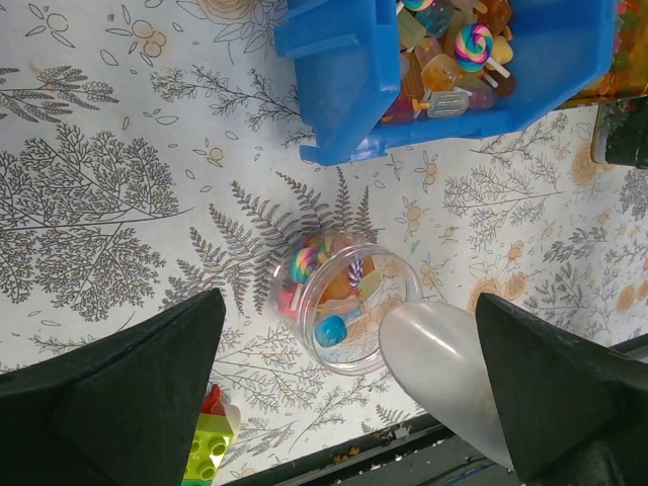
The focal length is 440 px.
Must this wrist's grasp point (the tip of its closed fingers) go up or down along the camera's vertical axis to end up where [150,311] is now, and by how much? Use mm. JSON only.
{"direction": "down", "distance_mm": 21}

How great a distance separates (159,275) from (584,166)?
1.316 feet

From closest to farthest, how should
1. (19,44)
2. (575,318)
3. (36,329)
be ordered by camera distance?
(19,44) → (36,329) → (575,318)

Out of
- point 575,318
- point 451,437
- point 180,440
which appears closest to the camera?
point 180,440

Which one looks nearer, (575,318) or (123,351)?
(123,351)

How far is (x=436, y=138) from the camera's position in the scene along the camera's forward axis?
10.35 inches

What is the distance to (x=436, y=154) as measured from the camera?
0.333 metres

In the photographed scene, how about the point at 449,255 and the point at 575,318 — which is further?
the point at 575,318

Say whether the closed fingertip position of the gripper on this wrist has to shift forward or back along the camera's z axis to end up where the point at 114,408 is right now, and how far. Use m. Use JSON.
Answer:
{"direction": "back", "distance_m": 0.063}

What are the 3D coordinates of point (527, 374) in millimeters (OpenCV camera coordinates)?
(50, 32, 103)

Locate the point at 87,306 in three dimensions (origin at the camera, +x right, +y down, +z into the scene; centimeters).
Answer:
(-13.3, 3.6, 25.3)

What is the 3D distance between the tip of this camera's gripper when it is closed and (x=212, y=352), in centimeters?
4.7

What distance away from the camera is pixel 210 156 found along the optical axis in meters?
0.261

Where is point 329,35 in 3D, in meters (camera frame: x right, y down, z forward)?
(0.003, -0.089, 0.187)

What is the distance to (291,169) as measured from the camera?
0.284 metres

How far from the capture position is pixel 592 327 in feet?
1.657

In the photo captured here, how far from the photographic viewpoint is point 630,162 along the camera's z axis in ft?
1.255

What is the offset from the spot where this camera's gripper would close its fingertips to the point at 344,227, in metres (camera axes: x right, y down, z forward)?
(0.008, -0.032, 0.166)

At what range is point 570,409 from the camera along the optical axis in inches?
3.20

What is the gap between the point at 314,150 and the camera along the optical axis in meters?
0.240

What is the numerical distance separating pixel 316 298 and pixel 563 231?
30.3cm

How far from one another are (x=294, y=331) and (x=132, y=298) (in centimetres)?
10.4

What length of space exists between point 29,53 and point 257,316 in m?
0.190

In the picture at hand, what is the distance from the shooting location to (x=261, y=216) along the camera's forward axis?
0.284 metres

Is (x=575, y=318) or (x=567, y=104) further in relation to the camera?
(x=575, y=318)

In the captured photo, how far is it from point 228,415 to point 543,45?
0.987ft

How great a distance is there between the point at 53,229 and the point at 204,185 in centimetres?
8.1
